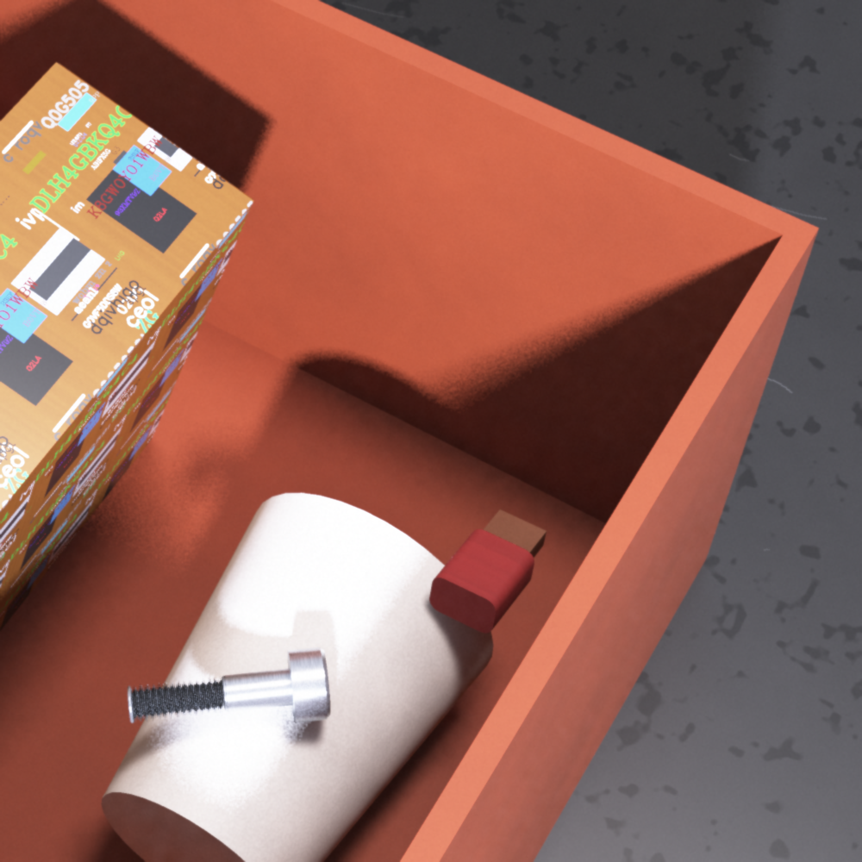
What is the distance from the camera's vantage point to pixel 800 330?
2.318 feet

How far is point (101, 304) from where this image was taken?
0.503 metres

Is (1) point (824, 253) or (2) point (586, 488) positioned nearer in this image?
(2) point (586, 488)

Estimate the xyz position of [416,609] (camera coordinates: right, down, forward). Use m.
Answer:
(-0.004, 0.049, 0.552)

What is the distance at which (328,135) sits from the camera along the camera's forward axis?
577 mm

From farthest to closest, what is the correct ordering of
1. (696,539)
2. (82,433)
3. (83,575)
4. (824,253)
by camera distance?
(824,253)
(83,575)
(696,539)
(82,433)

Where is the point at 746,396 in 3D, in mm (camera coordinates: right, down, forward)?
(85, -9, 540)

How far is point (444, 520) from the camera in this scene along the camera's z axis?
65.3 centimetres

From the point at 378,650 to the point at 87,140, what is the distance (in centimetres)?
15.6

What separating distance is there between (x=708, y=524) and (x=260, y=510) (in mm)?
135

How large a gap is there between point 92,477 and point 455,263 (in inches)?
4.87

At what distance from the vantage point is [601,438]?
24.41 inches

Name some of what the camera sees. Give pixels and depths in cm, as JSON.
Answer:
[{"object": "bolt", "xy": [246, 691], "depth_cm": 51.9}, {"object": "cup", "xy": [268, 757], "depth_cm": 52.8}]

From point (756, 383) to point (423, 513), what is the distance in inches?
5.75

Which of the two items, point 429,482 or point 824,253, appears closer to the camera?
point 429,482

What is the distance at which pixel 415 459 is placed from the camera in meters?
0.665

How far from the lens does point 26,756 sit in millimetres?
600

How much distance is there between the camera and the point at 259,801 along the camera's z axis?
52.4 cm
